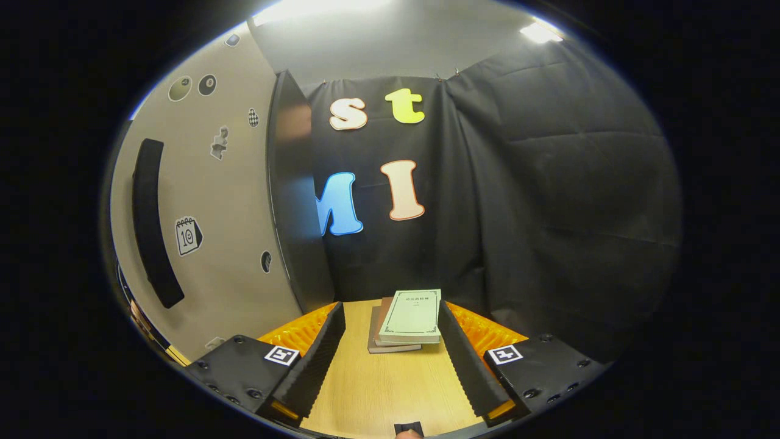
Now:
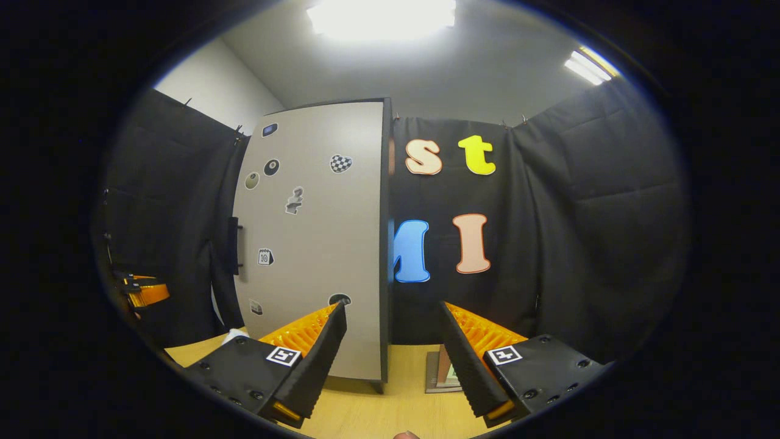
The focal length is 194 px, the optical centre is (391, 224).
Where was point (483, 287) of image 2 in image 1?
[420, 234]
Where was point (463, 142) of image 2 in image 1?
[390, 96]
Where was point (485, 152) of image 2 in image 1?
[413, 103]
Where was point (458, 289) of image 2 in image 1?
[394, 237]
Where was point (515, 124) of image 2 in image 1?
[448, 76]
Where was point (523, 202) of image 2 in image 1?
[456, 147]
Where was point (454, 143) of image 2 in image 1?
[380, 97]
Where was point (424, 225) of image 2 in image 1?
[351, 177]
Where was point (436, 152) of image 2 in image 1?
[361, 108]
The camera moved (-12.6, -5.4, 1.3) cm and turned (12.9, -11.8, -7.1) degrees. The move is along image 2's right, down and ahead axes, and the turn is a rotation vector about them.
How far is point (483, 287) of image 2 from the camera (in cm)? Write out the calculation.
Same point in image 1: (420, 234)
Lens distortion: too large to triangulate
Estimated depth ≈ 75.1 cm
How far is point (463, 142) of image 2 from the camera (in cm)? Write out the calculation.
Same point in image 1: (390, 96)
Lens distortion: too large to triangulate
Estimated depth ≈ 86.4 cm
